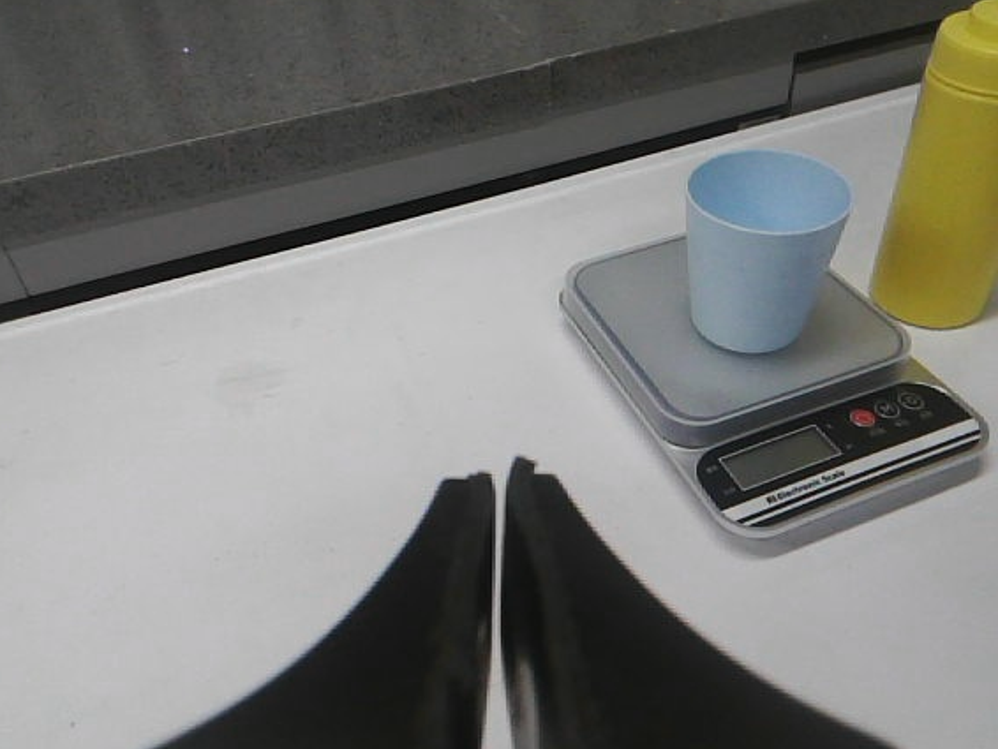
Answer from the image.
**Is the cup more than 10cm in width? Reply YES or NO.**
NO

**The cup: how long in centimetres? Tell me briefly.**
About 10.1cm.

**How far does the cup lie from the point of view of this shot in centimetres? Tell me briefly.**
Approximately 44.8cm.

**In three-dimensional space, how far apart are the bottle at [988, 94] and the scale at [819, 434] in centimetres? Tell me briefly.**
~17.9cm

